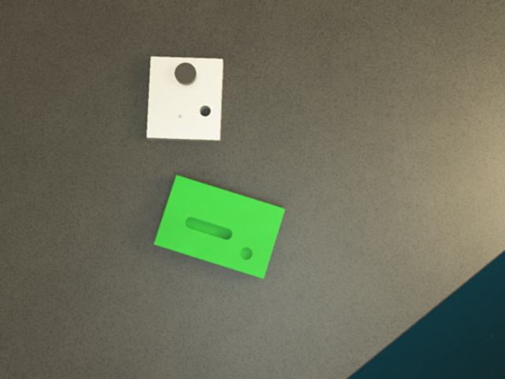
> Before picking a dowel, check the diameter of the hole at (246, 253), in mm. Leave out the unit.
13
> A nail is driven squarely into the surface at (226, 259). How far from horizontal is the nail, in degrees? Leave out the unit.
90
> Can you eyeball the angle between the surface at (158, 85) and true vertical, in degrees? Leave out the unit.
90
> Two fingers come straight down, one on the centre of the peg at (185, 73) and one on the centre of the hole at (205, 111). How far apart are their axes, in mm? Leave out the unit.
44
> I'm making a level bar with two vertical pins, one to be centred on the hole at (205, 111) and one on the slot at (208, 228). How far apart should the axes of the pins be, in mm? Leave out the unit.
123
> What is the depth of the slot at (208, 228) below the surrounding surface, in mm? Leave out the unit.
9
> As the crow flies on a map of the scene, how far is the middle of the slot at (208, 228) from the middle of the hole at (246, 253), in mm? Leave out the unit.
46
